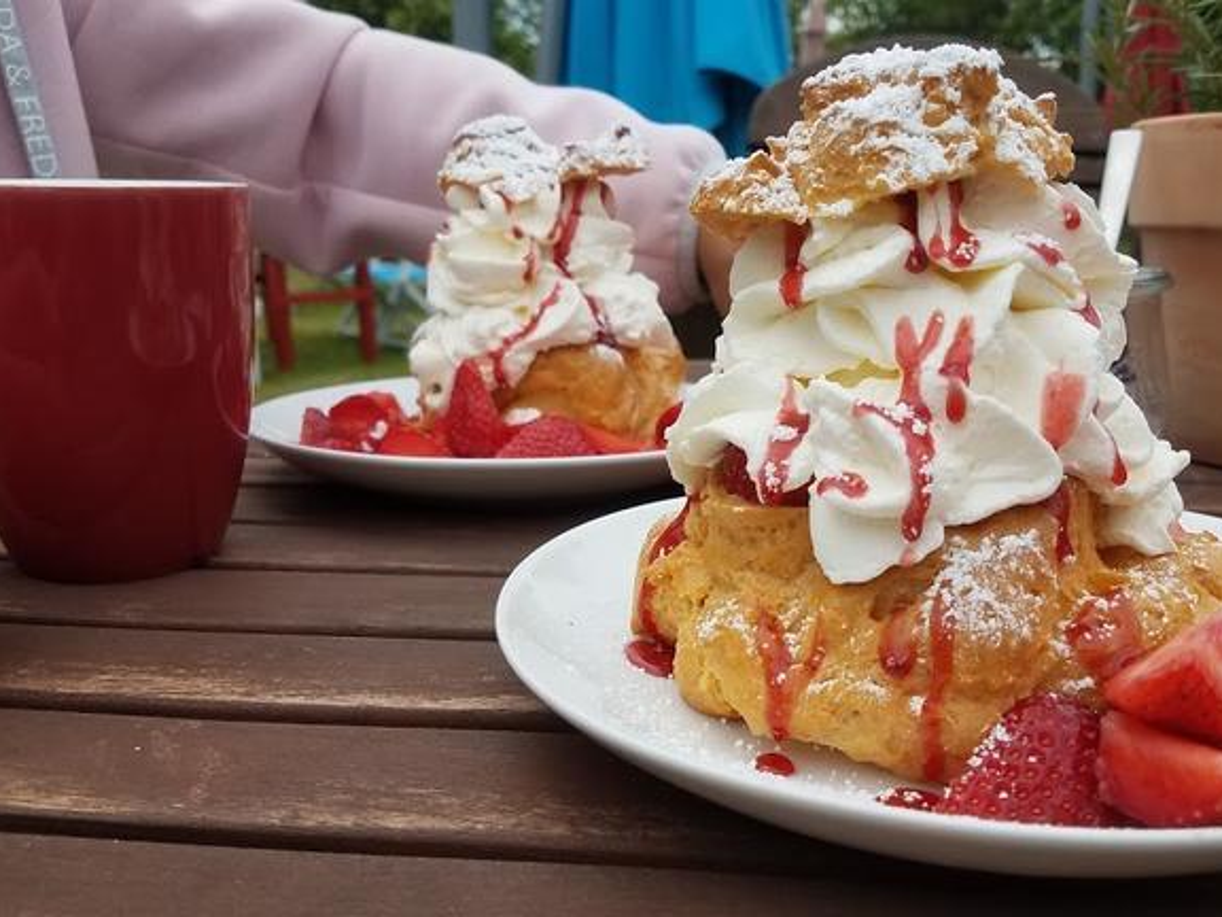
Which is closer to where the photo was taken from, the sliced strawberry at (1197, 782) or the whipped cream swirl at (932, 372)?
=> Pretty sure it's the sliced strawberry.
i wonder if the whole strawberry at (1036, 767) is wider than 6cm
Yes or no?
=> no
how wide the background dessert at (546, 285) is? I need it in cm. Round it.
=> Close to 8cm.
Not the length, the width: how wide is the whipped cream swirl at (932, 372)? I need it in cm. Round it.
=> Close to 8cm.
